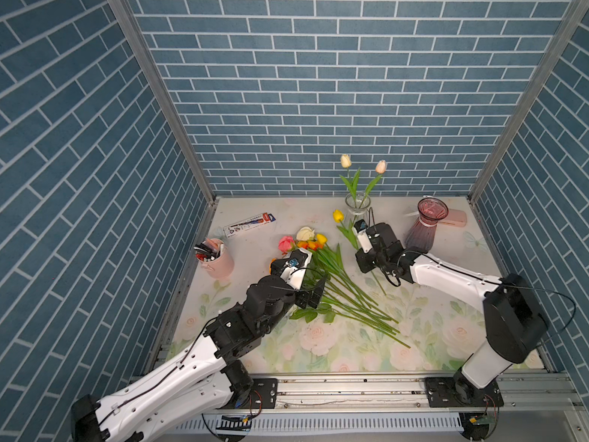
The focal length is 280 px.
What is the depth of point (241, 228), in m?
1.102
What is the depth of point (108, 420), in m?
0.408
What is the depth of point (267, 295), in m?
0.509
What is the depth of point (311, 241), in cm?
103.7
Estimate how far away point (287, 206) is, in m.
1.210
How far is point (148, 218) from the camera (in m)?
0.851
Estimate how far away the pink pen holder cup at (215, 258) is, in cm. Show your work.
Physical span ≈ 9.8 cm
Endpoints: (203, 268), (227, 248)
Span in the image = √((227 − 203)² + (268 − 248)²) = 31 px
Depth = focal length × physical span / span in the image = 280 × 9.8 / 31 = 88.5 cm
